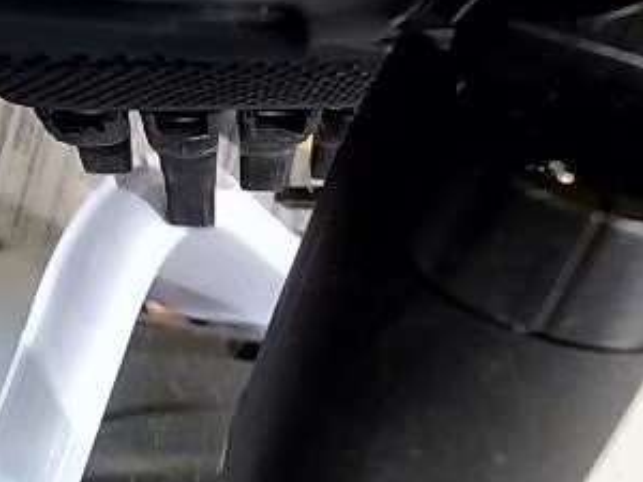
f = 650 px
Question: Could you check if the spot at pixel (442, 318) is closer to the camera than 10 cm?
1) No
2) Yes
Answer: 2) Yes

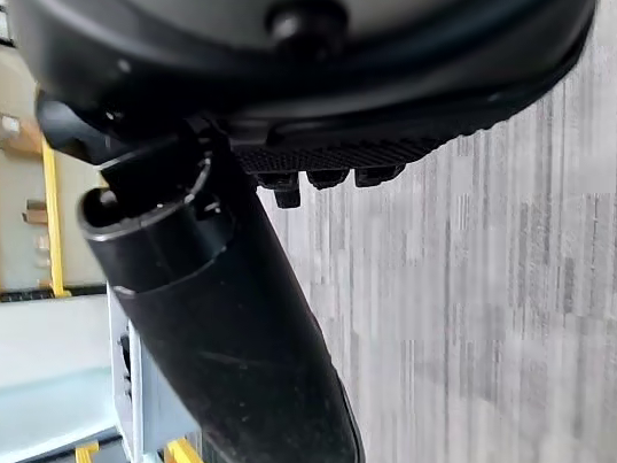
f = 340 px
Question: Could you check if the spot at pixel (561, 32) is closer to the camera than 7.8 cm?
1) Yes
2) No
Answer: 1) Yes

